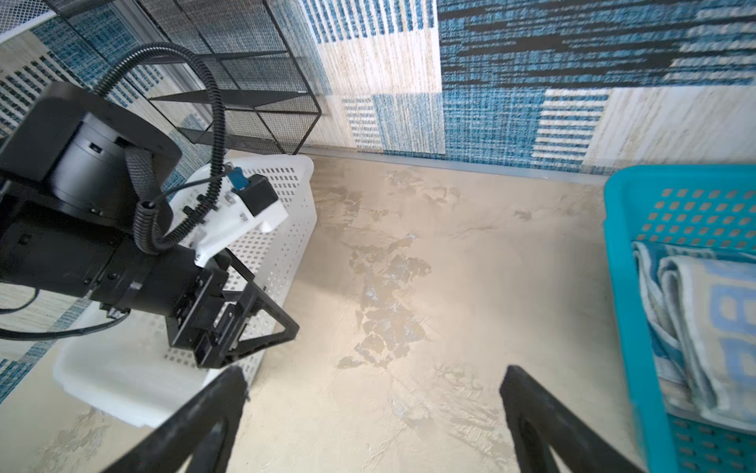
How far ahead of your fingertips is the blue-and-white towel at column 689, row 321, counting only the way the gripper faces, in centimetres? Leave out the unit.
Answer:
10.2
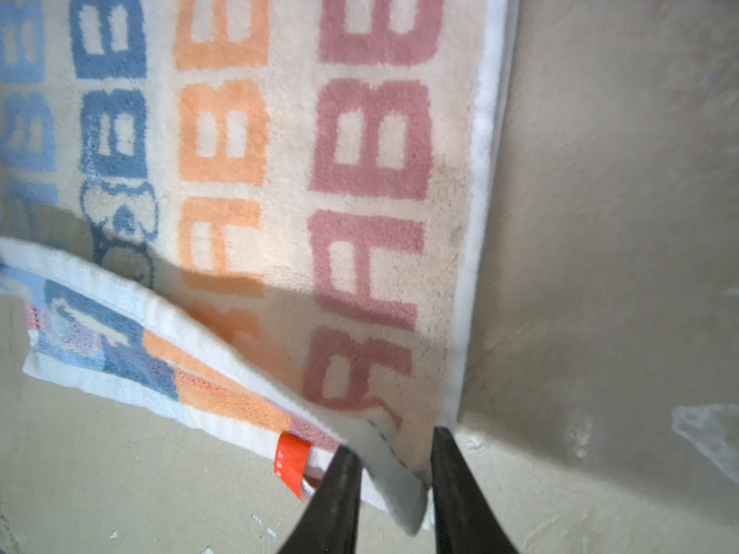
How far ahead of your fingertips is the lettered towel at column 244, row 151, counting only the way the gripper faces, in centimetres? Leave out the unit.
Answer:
6.0
